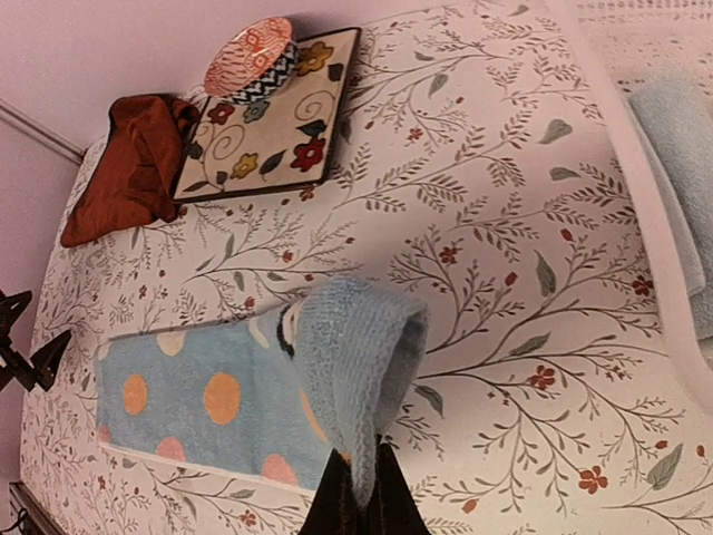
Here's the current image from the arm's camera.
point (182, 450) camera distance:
11.8 inches
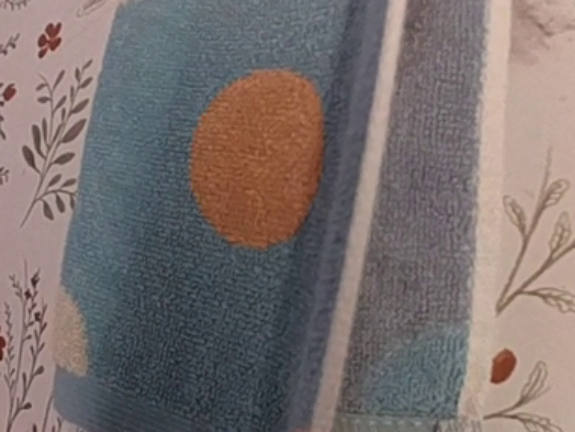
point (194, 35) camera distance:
5.7 inches
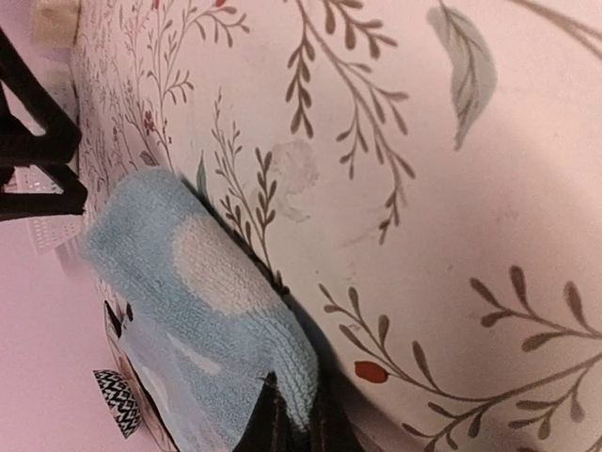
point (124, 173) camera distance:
8.5 inches
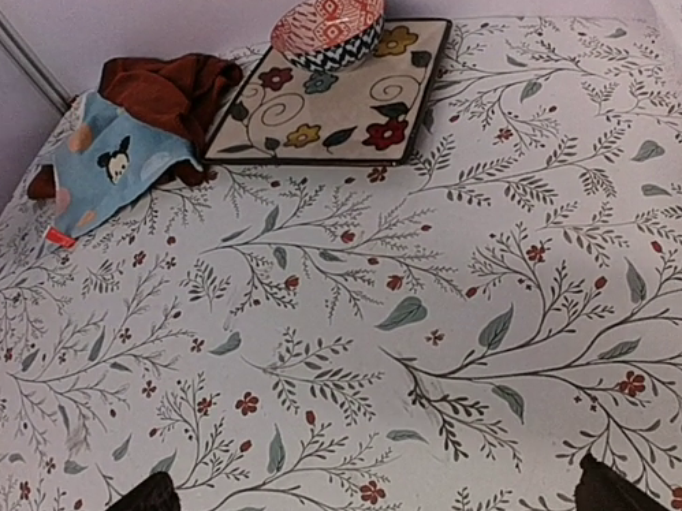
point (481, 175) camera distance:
13.1 inches
